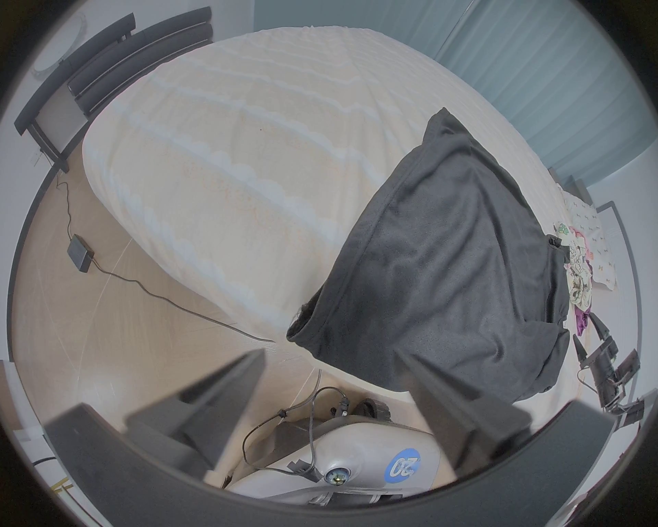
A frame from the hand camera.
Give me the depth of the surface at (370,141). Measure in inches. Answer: 6
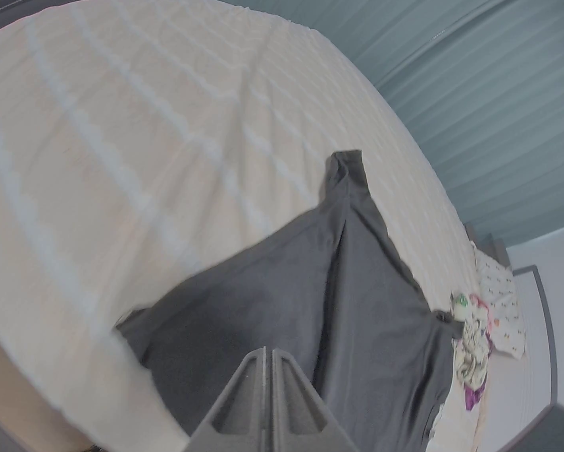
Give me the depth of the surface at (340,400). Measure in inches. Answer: 6
